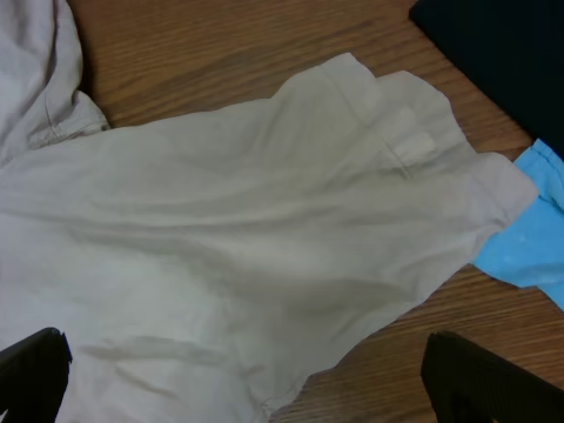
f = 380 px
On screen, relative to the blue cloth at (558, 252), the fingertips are lower.
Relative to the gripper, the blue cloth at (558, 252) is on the right.
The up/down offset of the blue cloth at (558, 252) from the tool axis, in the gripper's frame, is 0.060 meters down.
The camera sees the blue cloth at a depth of 0.254 meters.
